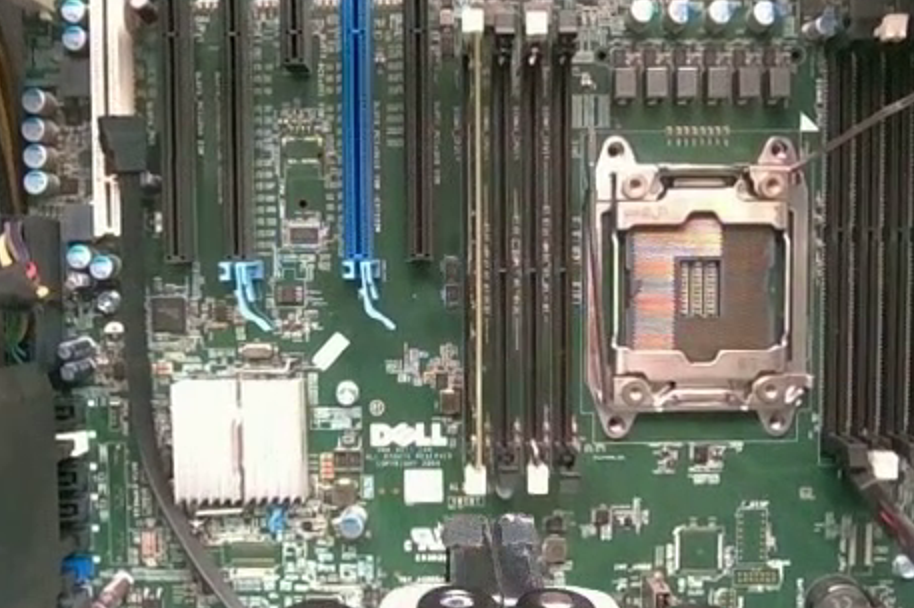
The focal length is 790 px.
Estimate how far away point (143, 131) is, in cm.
25.5
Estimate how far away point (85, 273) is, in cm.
26.6
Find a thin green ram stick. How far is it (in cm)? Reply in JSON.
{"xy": [475, 245], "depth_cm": 26.9}
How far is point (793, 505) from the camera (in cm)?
27.6
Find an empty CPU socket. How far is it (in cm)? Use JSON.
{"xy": [695, 283], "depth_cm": 27.0}
